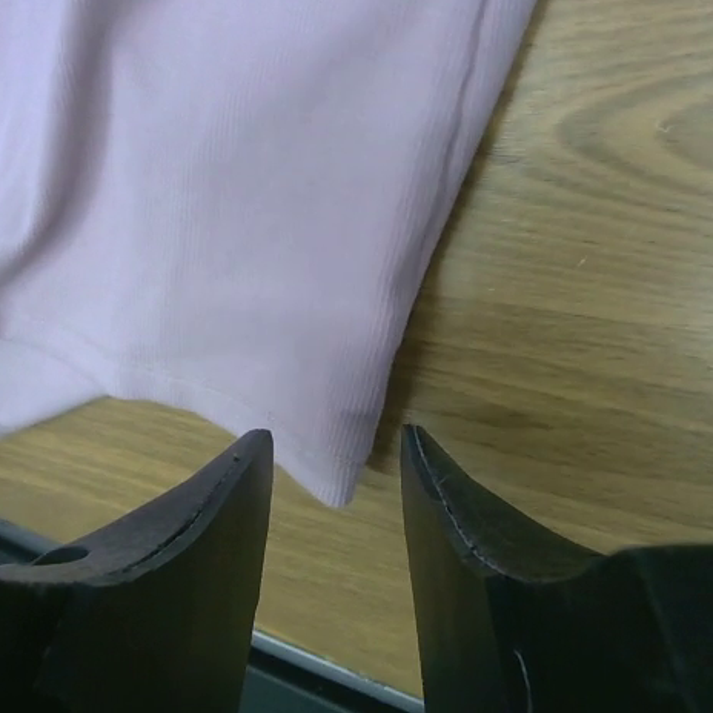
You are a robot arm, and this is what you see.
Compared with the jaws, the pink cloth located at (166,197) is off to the left.
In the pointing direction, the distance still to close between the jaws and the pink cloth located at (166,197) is 75 mm.
